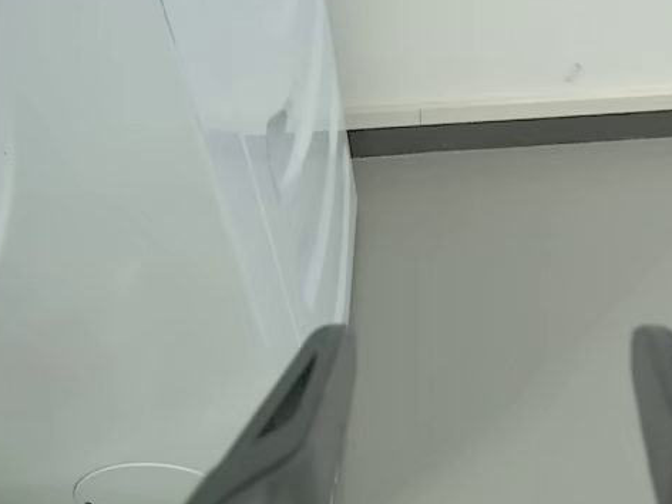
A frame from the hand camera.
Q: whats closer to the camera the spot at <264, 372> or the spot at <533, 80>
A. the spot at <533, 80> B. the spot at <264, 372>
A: B.
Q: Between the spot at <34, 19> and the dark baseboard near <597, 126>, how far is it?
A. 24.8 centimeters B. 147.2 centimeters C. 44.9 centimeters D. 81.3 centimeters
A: D.
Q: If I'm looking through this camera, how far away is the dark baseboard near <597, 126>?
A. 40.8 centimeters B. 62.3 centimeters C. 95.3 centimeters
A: C.
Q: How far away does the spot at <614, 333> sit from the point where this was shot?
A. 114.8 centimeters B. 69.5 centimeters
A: B.
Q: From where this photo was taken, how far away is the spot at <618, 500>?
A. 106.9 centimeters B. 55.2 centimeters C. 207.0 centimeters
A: B.
